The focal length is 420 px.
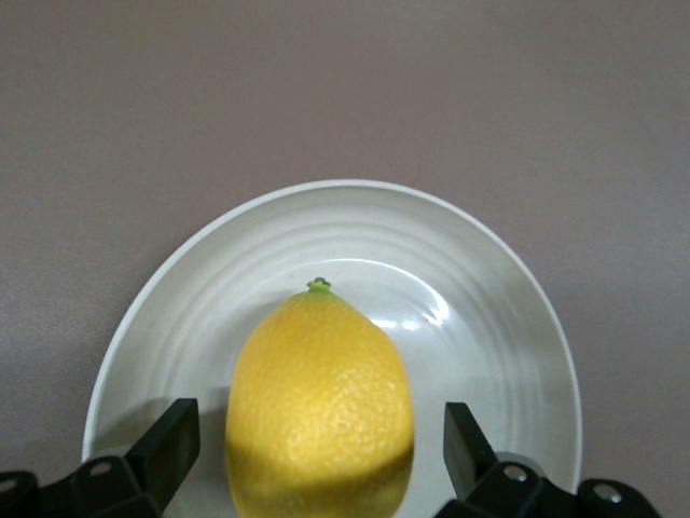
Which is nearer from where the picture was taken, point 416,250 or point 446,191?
point 416,250

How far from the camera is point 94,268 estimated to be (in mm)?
166

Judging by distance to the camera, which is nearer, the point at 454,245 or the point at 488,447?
the point at 488,447

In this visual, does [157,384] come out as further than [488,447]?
Yes

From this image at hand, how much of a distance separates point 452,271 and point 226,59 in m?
0.142

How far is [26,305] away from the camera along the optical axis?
0.157m

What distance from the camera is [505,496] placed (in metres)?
0.095

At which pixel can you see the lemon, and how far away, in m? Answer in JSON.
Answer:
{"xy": [320, 410], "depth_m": 0.115}

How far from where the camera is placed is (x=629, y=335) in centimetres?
22.9

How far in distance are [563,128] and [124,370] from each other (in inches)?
9.87

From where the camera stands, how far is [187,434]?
5.51 inches

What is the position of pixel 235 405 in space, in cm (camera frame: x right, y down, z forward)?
(-3.4, 4.3, 12.7)

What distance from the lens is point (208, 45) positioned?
191 mm

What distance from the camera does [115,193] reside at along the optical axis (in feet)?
0.563

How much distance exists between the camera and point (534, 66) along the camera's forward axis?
0.790ft

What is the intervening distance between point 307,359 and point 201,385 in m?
0.062

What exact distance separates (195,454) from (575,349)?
0.189 m

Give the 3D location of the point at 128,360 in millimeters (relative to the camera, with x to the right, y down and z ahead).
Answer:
(-76, 34, 144)
